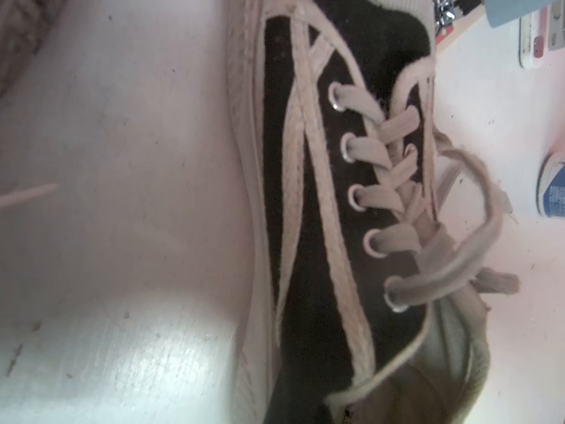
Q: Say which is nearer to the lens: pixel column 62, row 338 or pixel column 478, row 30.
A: Pixel column 62, row 338.
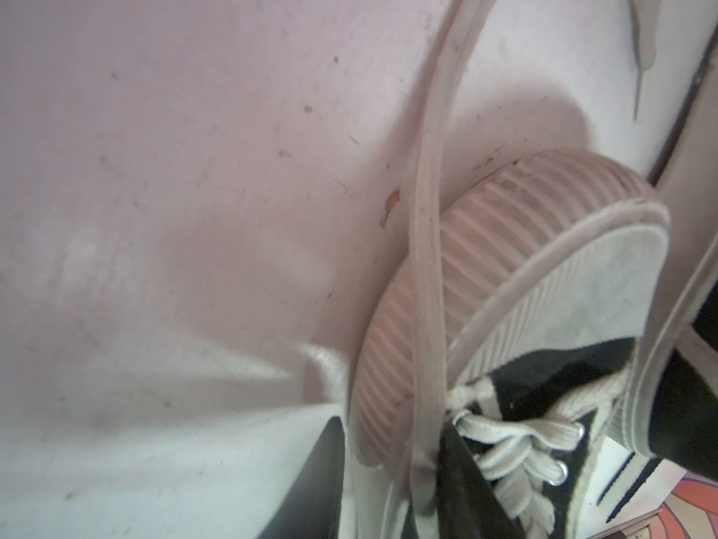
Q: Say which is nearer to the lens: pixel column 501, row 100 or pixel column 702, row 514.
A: Pixel column 501, row 100.
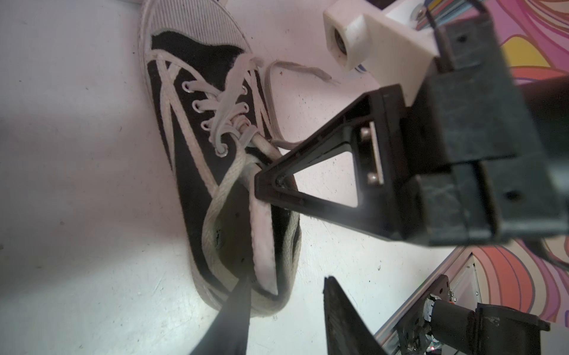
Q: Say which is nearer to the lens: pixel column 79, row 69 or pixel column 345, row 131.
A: Pixel column 345, row 131.
